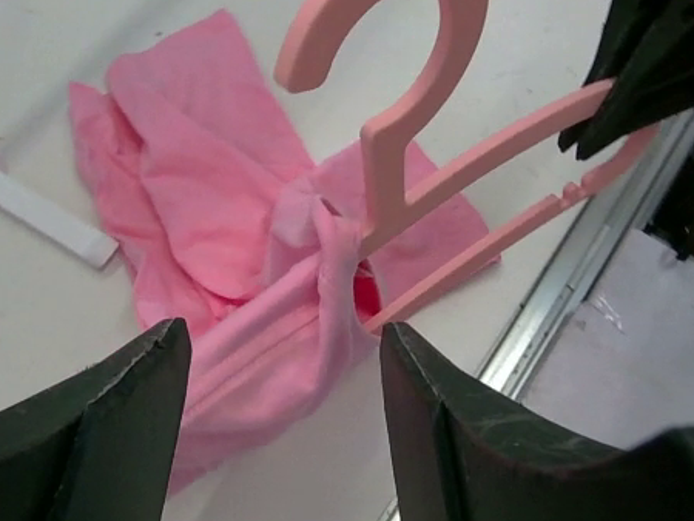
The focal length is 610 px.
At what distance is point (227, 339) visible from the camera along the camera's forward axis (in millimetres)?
237

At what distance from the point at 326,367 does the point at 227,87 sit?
461 millimetres

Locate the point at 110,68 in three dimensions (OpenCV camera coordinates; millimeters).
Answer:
(-255, -207, 635)

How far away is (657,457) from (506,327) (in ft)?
1.72

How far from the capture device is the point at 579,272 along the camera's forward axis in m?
0.56

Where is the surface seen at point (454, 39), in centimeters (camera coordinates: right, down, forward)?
(3.5, -7.3, 20.2)

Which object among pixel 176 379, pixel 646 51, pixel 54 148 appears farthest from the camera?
pixel 54 148

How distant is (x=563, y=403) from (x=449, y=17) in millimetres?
408

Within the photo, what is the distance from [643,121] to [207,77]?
0.45m

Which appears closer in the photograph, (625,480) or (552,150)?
(625,480)

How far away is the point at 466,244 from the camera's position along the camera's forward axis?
0.57 m

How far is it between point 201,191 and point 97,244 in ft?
0.36

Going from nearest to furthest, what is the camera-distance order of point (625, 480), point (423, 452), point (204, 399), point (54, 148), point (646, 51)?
1. point (625, 480)
2. point (423, 452)
3. point (204, 399)
4. point (646, 51)
5. point (54, 148)

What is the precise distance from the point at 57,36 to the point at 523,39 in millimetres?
518

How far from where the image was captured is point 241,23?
0.67 m

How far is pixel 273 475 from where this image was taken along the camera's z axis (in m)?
0.49

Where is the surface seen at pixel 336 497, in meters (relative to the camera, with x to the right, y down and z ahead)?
(-0.008, 0.192, 0.489)

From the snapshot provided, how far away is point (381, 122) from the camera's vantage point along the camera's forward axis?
0.21m

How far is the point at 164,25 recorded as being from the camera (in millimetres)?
670

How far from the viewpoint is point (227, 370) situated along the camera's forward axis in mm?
239

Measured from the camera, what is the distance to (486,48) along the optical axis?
2.162 ft

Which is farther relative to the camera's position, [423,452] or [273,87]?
[273,87]
